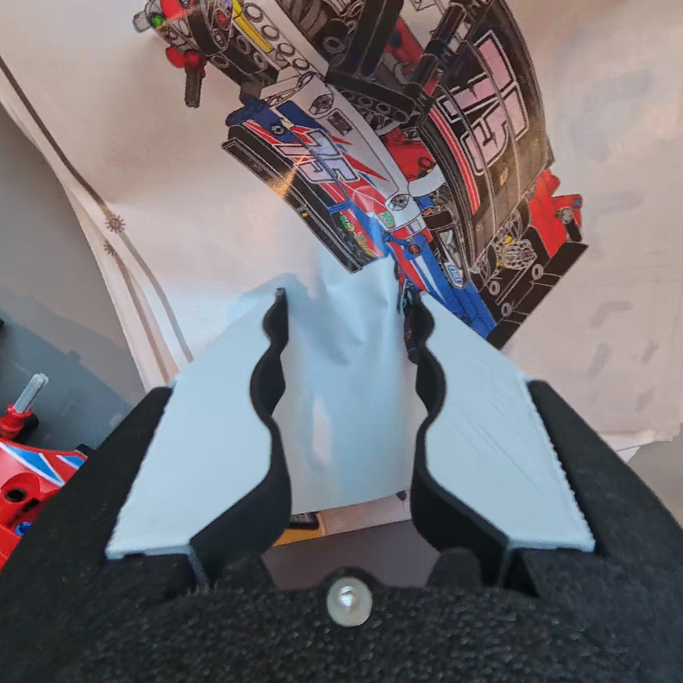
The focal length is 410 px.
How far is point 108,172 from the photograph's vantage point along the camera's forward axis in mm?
136

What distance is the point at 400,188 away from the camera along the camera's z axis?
5.46 inches

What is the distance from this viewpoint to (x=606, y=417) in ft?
0.523

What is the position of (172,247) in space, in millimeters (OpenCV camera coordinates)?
(-61, -34, 149)

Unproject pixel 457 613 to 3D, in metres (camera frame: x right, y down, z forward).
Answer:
(0.014, 0.033, 0.051)

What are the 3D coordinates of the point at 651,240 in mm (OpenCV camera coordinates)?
(110, -36, 143)

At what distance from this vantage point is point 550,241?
0.471ft

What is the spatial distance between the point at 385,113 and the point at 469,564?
124 mm

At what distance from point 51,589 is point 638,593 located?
80 millimetres

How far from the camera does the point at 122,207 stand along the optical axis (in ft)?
0.468

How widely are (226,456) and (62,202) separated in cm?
12.9

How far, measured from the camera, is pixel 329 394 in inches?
6.40

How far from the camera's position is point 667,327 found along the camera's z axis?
0.495 ft

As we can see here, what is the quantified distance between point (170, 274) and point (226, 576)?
0.120 metres

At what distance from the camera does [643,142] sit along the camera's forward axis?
0.134 meters

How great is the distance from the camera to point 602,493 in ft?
0.226
